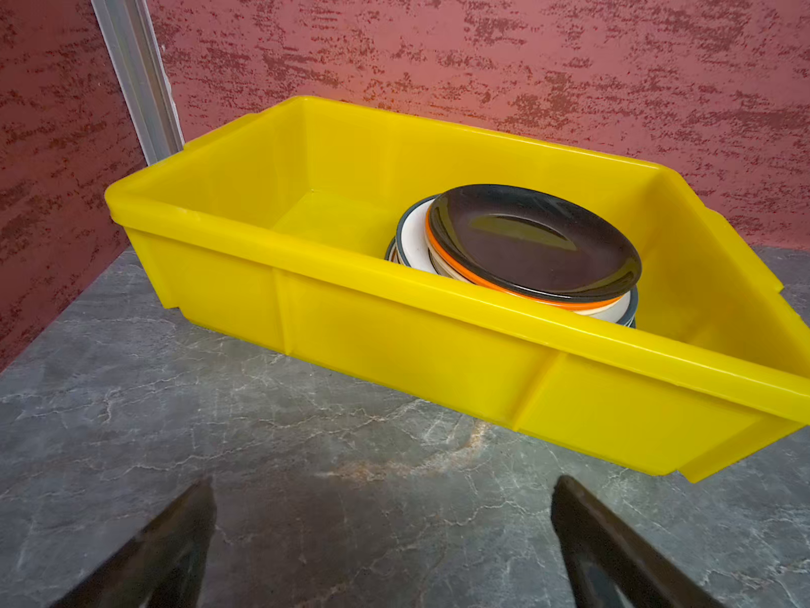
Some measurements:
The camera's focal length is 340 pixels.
**closer to the fingers: the plastic bin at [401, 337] or the plates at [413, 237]**
The plastic bin.

**Which side would I find the black plate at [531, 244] on relative to my fingers, left or right?**
Right.

**Would the black plate remain out ahead of the end effector after it moves 4 inches forward? Write 1 for yes and 0 for no.**
1

